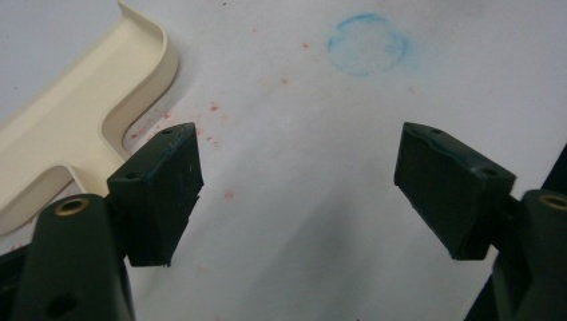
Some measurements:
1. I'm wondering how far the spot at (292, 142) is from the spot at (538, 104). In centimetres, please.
Around 11.7 cm.
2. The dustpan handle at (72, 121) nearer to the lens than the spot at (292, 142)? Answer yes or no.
no
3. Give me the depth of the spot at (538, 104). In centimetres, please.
Roughly 13.4 cm.
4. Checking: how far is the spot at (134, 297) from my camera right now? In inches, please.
I'd say 5.5 in.
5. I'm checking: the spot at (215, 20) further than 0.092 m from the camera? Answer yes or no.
yes
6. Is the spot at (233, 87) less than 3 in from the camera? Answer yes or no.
no
